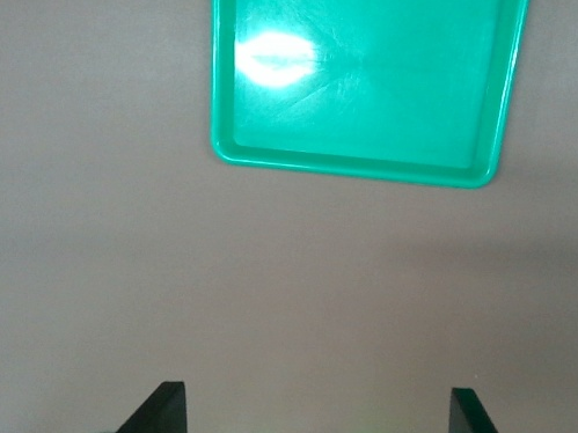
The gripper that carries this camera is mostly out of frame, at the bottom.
Query: Tell me whether the jaws would still fall short of the green tray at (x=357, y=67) once pushed 75cm along their axis. Format: JSON
Result: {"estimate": false}
Query: how far sideways is the green tray from the tool tip
Report lengths in centimetres. Format: JSON Use signs: + is left.
Result: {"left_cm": -2.2}
Query: Which vertical way does the arm shift, in its camera's picture, to aim straight at the green tray? Format: JSON
Result: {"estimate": "up"}
